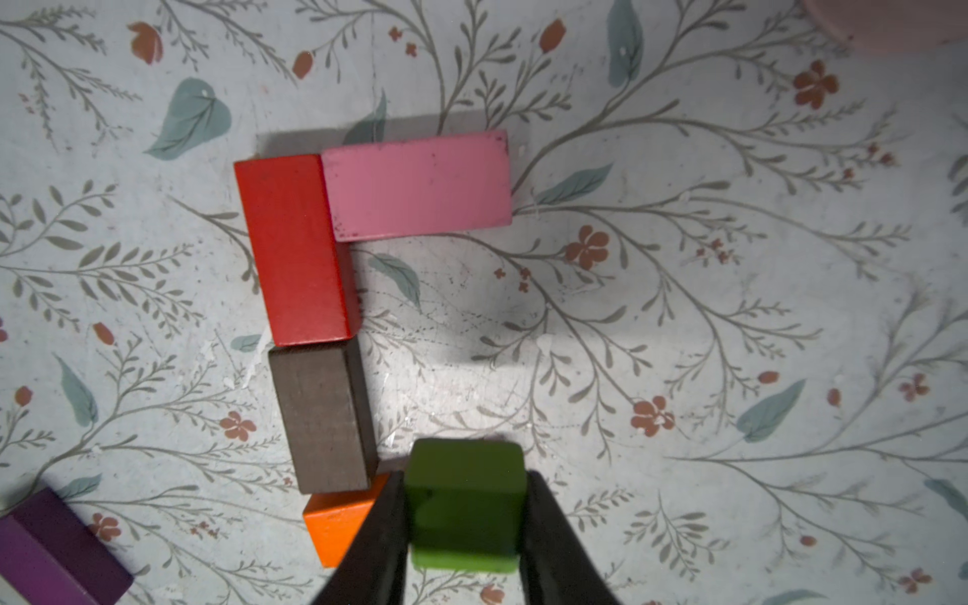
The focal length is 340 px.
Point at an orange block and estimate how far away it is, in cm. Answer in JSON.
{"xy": [334, 513], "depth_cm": 14.3}
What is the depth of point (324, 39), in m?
0.116
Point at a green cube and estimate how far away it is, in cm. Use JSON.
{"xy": [465, 477], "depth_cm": 8.1}
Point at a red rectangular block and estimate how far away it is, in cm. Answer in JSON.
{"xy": [304, 263], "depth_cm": 11.9}
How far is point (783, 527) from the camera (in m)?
0.164
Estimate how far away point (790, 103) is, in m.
0.122
